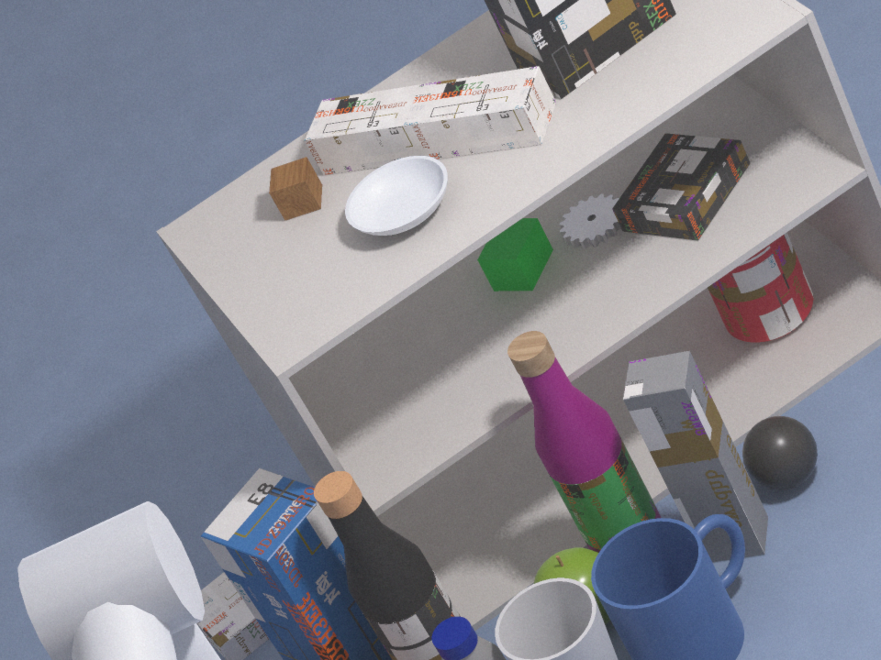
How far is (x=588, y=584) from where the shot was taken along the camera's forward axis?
6.476 feet

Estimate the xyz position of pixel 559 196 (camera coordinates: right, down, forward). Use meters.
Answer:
(0.096, -0.107, 2.149)

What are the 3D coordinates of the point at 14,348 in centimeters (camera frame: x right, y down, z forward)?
(-41.3, 1.8, 258.7)

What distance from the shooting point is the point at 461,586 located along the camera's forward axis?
2.09 metres

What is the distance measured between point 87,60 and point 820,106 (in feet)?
3.74

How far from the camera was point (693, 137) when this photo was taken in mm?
2091

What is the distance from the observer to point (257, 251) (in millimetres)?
1990

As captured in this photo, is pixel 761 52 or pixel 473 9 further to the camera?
pixel 473 9

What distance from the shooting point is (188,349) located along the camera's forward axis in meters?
2.47

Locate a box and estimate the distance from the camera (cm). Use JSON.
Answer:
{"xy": [291, 571], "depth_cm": 193.0}

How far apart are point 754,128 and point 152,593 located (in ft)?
2.60

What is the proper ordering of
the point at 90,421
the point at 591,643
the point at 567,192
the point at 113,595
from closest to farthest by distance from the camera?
the point at 113,595, the point at 591,643, the point at 567,192, the point at 90,421

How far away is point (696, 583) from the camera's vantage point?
188.3 cm

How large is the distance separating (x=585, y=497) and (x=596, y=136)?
26.7 cm

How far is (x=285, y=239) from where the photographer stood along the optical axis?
1.99m

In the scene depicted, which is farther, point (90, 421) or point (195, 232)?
point (90, 421)

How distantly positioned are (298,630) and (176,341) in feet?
1.88

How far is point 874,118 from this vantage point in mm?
2320
